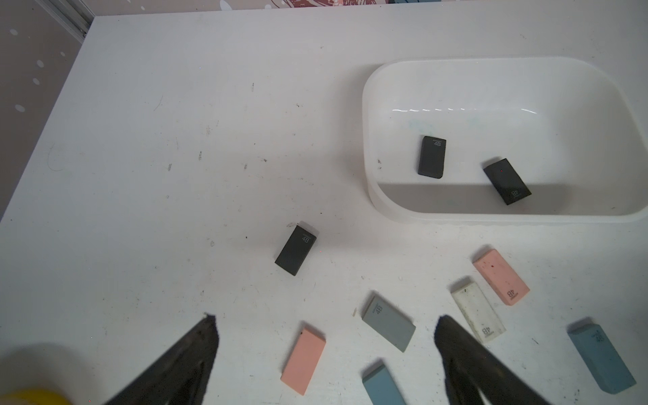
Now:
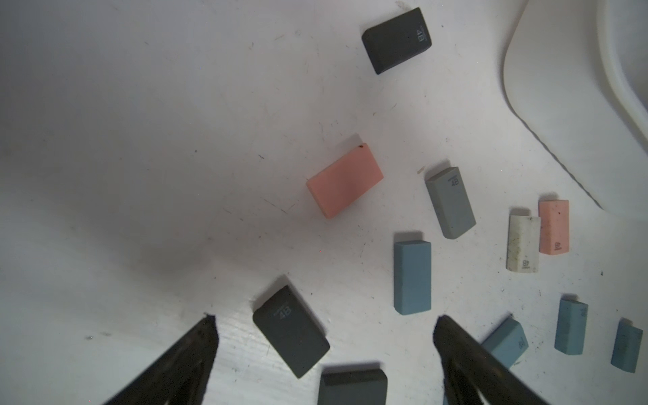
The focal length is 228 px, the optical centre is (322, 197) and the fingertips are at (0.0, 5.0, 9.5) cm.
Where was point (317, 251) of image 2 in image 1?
out of view
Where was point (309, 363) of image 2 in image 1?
out of view
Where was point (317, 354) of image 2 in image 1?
out of view
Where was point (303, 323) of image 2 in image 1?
out of view
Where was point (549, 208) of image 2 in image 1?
[480, 267]
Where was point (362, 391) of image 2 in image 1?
out of view
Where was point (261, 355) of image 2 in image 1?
out of view
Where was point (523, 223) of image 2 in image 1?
[460, 298]
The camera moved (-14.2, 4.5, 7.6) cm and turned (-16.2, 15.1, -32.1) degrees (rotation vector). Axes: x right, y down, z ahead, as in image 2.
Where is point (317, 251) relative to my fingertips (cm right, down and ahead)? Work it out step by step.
In image 1: out of view, so can't triangulate
Estimated depth ≈ 14.4 cm
Right of the camera ≈ -0.3 cm
Down from the camera ≈ 3.2 cm
From the fingertips = (right, down, depth) − fingertips = (-0.3, 3.2, 14.4) − (0.0, 5.0, 9.5) = (-0.3, -1.8, 4.9) cm
If I closed now, would that point be between the fingertips? no
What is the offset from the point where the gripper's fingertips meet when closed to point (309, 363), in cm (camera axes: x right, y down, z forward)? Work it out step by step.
In image 1: out of view, so can't triangulate
Estimated depth ≈ 13.4 cm
Right of the camera ≈ -0.8 cm
Down from the camera ≈ 9.2 cm
From the fingertips = (right, down, depth) − fingertips = (-0.8, 9.2, 13.4) − (0.0, 5.0, 9.5) = (-0.8, 4.2, 3.9) cm
If I closed now, would that point be between the fingertips? no
